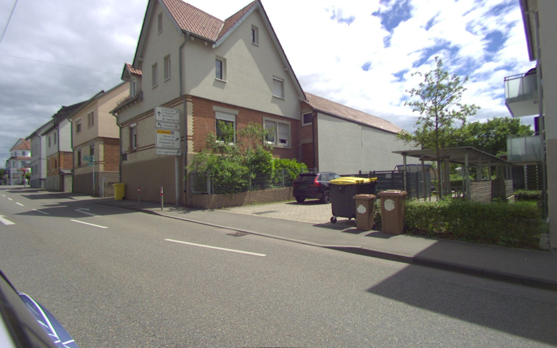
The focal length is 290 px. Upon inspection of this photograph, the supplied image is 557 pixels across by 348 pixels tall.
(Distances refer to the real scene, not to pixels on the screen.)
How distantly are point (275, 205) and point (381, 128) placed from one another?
1752 cm

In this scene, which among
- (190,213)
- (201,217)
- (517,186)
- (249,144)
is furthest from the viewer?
(517,186)

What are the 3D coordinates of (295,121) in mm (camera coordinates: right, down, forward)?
(1477, -3477, 20198)

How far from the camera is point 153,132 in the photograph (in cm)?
1671

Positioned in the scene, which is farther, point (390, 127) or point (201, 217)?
point (390, 127)

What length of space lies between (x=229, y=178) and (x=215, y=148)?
238 centimetres

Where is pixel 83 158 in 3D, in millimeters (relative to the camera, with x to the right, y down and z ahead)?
(-17792, -1327, 26993)

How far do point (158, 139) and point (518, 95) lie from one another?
56.7 ft

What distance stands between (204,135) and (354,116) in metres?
15.7

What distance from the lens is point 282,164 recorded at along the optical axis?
17174mm

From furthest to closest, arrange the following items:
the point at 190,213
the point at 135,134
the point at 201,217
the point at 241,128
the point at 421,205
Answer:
1. the point at 135,134
2. the point at 241,128
3. the point at 190,213
4. the point at 201,217
5. the point at 421,205

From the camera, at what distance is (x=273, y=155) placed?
1615cm

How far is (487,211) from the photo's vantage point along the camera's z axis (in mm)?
6186

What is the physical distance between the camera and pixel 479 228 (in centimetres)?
631

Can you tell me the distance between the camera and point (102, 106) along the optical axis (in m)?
23.9

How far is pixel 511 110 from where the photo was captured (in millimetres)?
16056

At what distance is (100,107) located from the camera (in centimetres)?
2382

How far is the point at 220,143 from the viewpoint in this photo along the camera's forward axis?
15.1 metres

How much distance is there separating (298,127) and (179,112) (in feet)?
29.3

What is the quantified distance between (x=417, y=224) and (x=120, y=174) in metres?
19.2

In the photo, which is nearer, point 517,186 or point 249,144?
point 249,144

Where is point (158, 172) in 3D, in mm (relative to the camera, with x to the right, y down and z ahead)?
(-6414, -27, 16041)

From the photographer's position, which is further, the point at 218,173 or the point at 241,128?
the point at 241,128
